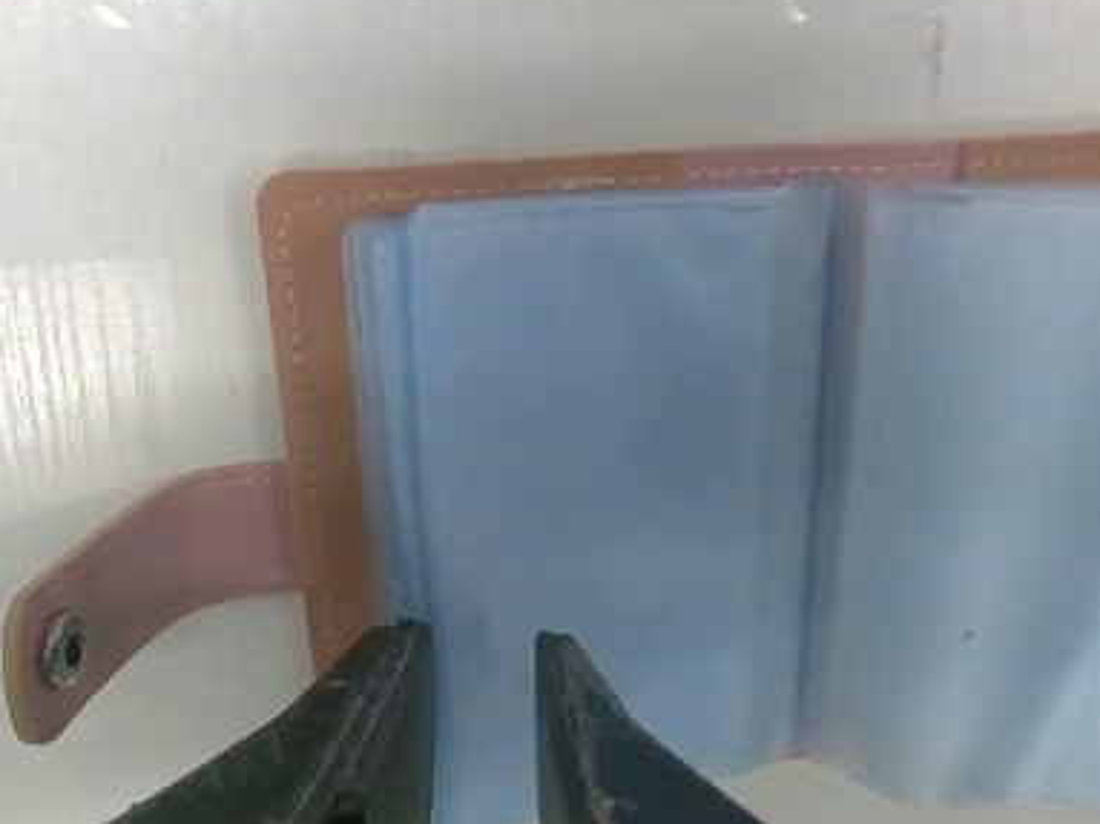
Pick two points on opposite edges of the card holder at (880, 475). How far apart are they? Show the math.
Actual size ~ 9.5 cm
Edges: (835, 191), (860, 776)
Size in the image = sqrt((860 - 835)**2 + (776 - 191)**2) = 586 px
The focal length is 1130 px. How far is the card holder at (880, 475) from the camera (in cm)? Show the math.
Depth = focal length * actual size / size in the image = 1130 * 9.5 / 586 = 18.3 cm
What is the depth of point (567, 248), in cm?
15.3
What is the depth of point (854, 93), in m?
0.159
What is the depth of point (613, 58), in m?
0.153
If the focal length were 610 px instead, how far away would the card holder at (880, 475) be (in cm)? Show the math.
Depth = focal length * actual size / size in the image = 610 * 9.5 / 586 = 9.9 cm
